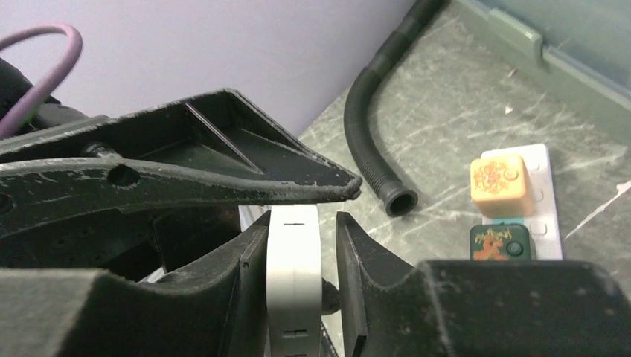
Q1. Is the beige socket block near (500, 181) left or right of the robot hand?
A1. The answer is right.

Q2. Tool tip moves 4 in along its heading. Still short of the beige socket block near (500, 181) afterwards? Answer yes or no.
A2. Yes

